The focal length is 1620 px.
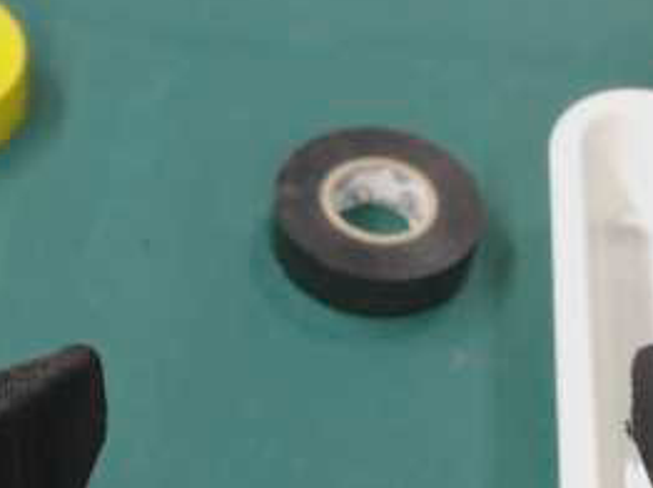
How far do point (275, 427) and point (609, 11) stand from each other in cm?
23.6

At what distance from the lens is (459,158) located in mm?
537

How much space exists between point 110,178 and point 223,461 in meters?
0.115

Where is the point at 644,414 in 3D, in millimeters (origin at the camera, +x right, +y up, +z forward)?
(30, -16, 152)

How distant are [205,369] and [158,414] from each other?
0.069 feet

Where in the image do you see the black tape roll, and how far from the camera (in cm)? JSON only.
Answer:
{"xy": [380, 217], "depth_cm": 50.6}

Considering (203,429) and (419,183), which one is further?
(419,183)

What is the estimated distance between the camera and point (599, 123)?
49.8 cm

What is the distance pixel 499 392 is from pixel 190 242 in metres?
0.106

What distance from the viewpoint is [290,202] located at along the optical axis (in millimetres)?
488

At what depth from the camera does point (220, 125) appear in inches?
21.12

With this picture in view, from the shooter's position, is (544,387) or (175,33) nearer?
(544,387)

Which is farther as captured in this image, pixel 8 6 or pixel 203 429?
pixel 8 6

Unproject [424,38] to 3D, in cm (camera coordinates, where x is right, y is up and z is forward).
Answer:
(3.5, 7.3, 57.9)

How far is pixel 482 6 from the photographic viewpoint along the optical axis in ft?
1.951

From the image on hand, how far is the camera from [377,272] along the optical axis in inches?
18.61

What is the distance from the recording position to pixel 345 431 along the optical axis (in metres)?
0.453

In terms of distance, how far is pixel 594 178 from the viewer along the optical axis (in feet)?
1.639
